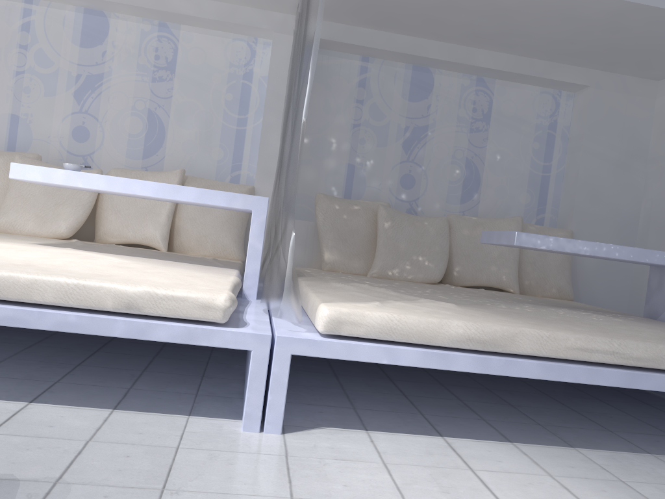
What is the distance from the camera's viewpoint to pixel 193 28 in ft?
12.5

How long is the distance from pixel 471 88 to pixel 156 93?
7.13 ft

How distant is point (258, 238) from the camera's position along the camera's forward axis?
98.7 inches

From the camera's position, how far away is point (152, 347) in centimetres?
268

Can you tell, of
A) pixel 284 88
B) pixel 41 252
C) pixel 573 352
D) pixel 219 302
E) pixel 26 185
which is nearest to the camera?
pixel 219 302

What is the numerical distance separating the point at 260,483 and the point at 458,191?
3.07m

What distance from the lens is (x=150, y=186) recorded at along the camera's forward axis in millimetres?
2441

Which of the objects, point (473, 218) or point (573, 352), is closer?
point (573, 352)

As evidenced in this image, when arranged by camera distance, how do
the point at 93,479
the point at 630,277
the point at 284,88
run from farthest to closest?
the point at 630,277
the point at 284,88
the point at 93,479

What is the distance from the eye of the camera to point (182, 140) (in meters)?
3.83

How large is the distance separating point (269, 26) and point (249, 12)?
0.51 ft

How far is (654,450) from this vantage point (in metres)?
2.07

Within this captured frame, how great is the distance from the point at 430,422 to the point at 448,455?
0.31 metres

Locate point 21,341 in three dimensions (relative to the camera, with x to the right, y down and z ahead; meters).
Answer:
(-1.33, 0.39, 2.47)

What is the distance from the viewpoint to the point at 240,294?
2.66 meters

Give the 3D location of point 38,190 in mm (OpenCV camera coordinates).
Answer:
(-1712, -342, 3356)

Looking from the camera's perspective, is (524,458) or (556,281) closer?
(524,458)

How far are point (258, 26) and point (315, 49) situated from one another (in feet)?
7.08

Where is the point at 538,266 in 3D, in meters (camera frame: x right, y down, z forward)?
(1.36, 0.11, 3.81)

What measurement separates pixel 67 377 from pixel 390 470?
1204 mm

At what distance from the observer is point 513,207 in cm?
415

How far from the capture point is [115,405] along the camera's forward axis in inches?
71.2

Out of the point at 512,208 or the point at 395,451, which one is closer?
the point at 395,451
